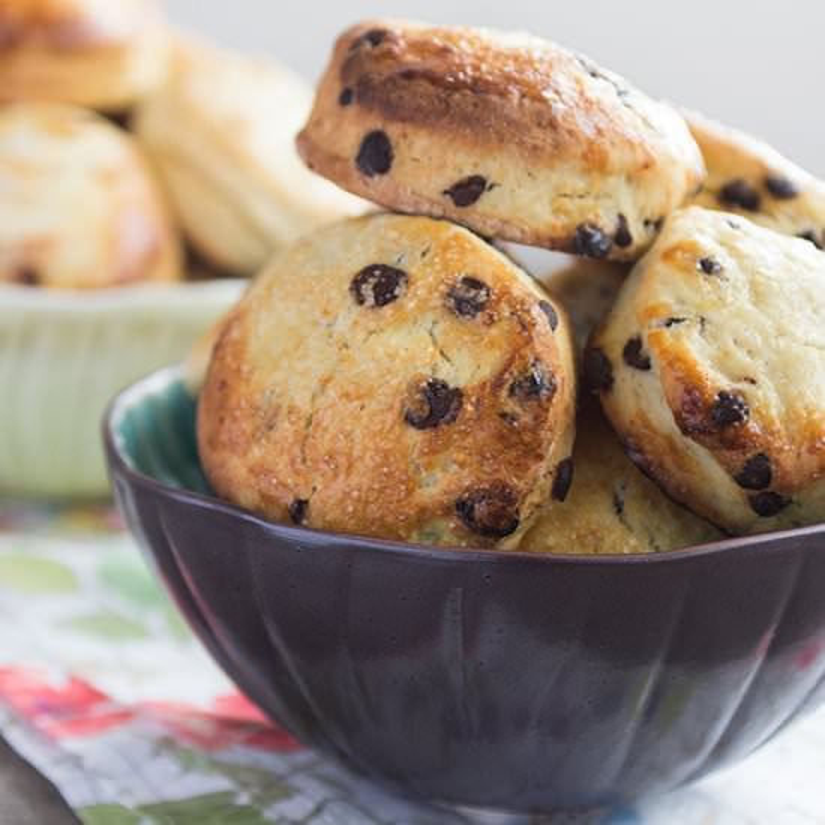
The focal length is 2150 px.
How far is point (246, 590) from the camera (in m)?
0.355
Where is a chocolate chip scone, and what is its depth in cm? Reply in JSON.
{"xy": [500, 137], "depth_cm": 34.8}
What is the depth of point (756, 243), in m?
0.354
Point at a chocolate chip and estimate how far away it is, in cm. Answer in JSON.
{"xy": [489, 510], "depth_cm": 33.7}
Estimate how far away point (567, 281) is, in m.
0.382
